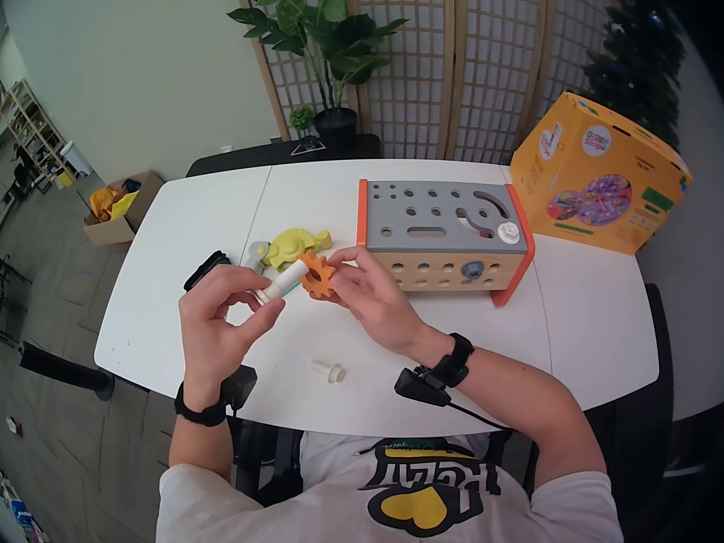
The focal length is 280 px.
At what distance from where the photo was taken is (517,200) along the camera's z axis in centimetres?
36.5

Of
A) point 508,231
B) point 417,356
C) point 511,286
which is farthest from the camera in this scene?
point 511,286

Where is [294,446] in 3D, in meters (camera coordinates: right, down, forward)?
(-0.149, 0.423, 0.557)

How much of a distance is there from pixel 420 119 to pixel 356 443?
126.6 cm

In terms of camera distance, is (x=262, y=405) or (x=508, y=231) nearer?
(x=508, y=231)

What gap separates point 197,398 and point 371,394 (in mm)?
269

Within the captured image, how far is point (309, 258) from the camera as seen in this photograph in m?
0.28

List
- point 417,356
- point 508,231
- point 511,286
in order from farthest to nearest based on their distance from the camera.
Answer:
point 511,286
point 508,231
point 417,356

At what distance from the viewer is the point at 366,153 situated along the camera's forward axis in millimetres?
1209

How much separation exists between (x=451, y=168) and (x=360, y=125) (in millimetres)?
728

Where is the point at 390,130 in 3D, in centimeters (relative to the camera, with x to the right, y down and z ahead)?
(15.1, -67.6, 121.5)

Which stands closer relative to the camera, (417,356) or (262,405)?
(417,356)

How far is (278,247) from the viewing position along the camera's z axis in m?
0.50

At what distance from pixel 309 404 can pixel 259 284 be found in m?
0.26

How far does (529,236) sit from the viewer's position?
1.099ft

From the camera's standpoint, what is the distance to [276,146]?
1310 mm

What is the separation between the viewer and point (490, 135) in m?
1.18

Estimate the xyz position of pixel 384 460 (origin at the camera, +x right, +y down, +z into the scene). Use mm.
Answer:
(40, 270, 332)

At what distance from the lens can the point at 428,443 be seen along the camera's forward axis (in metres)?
0.39

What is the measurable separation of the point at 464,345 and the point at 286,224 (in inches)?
17.87

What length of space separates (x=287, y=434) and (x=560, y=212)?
2.568 ft

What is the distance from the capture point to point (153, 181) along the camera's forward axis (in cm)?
139.7

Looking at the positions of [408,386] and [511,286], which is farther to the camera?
[511,286]
